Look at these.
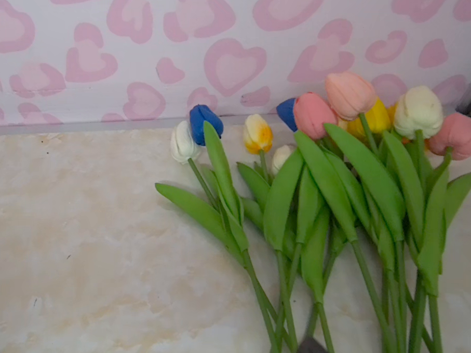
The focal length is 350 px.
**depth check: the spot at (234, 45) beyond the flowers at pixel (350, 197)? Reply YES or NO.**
YES

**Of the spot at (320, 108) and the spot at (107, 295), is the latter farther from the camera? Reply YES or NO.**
NO

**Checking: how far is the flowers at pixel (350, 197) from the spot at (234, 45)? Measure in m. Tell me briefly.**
Straight line: 0.199 metres.

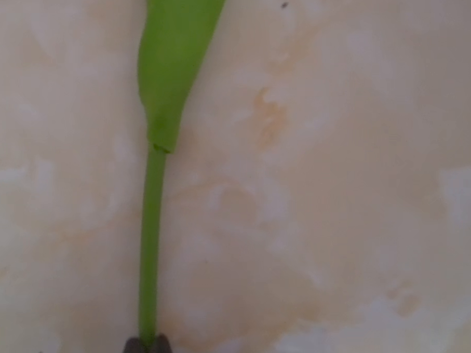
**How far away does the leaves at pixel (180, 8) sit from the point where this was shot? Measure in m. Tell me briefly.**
0.085 metres, roughly.

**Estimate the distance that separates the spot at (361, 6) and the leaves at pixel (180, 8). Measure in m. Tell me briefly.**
0.049 metres or so.

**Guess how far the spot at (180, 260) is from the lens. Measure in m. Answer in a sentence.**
It's 0.096 metres away.

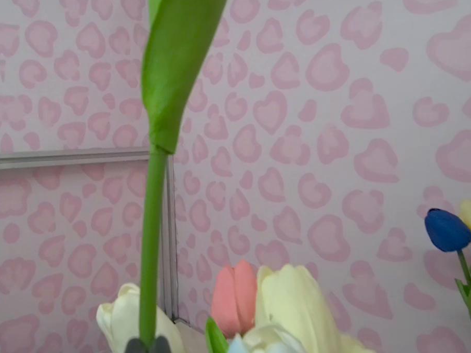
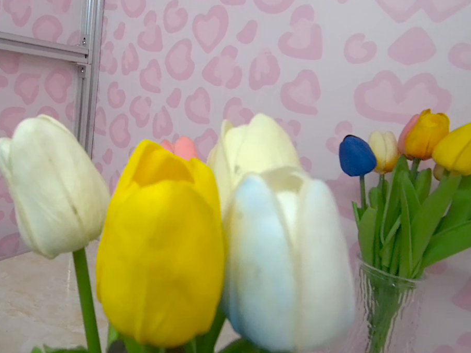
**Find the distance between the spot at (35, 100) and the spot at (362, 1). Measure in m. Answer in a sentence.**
I'd say 0.607 metres.

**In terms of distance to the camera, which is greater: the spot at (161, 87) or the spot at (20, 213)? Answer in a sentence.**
It would be the spot at (161, 87).

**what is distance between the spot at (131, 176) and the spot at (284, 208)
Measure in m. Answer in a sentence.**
I'd say 0.040 metres.

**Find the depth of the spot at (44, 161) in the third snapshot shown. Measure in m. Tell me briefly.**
Around 0.618 metres.

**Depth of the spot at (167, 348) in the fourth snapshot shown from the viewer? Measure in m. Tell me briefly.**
0.085 metres, roughly.

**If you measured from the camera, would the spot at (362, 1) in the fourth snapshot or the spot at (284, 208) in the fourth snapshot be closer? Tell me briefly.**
The spot at (284, 208) in the fourth snapshot.

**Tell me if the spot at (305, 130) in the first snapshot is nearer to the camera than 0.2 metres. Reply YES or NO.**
NO

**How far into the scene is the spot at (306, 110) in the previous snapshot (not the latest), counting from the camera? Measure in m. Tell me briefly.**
Approximately 0.654 metres.

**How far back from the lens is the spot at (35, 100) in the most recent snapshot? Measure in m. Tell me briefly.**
Around 0.660 metres.

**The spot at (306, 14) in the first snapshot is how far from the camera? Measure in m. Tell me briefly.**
Roughly 0.400 metres from the viewpoint.

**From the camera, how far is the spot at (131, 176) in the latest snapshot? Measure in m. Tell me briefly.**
Looks like 0.087 metres.

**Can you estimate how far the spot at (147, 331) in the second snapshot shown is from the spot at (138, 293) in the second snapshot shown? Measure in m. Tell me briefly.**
Best guess: 0.010 metres.

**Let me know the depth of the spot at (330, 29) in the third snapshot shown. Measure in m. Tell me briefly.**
Roughly 0.622 metres.

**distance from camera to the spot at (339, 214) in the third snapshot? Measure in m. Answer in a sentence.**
I'd estimate 0.632 metres.

